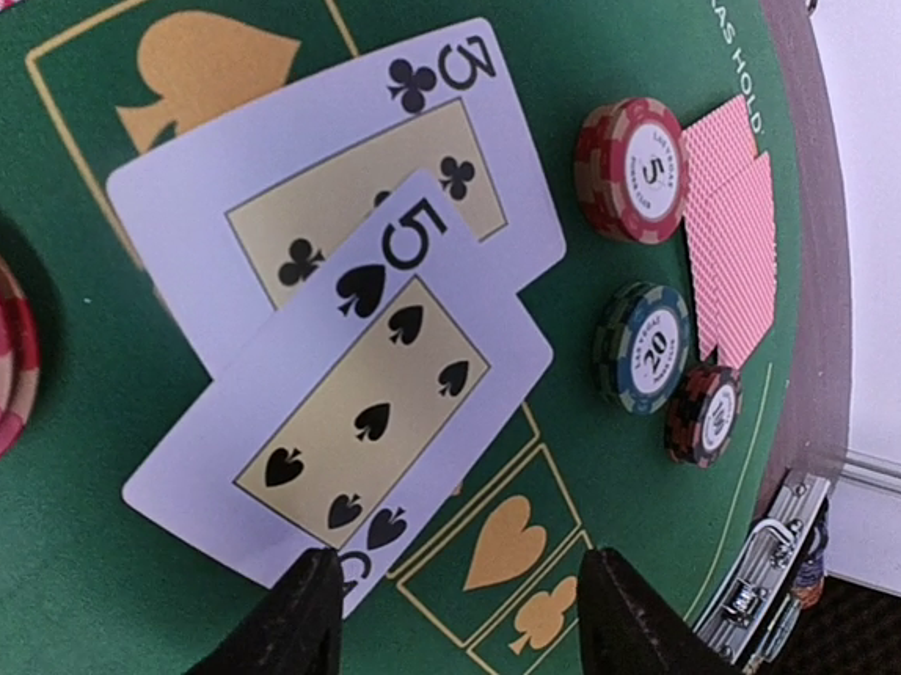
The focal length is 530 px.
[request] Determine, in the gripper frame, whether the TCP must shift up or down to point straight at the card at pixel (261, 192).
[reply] up
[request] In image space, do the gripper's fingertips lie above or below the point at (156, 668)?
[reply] above
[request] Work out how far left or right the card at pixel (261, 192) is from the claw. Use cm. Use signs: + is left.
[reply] +3.5
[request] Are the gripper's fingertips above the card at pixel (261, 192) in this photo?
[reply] no
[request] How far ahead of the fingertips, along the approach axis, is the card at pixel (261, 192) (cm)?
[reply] 2.6
